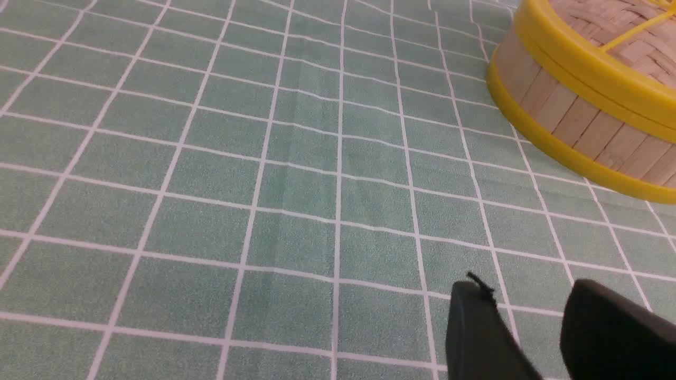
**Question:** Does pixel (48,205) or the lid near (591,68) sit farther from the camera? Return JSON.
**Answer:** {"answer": "lid near (591,68)"}

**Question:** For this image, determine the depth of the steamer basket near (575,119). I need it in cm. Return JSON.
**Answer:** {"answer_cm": 34.9}

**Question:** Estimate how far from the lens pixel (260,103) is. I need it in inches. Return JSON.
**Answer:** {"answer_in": 12.9}

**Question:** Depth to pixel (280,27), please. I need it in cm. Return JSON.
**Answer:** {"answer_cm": 40.5}

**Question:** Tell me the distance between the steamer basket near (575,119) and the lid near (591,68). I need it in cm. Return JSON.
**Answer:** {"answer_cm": 3.8}

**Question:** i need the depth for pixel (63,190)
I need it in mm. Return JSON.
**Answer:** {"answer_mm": 240}

